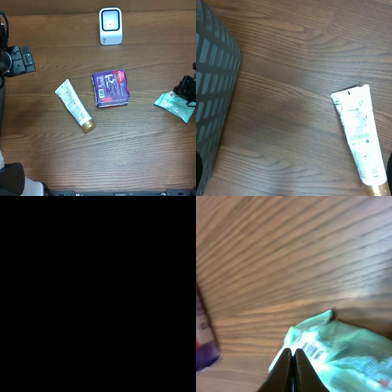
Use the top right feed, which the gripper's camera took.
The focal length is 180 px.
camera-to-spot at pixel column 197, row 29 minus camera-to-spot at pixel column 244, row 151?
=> roughly -226 mm
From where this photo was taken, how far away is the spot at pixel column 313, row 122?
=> roughly 376 mm
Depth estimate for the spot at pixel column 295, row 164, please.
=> roughly 384 mm
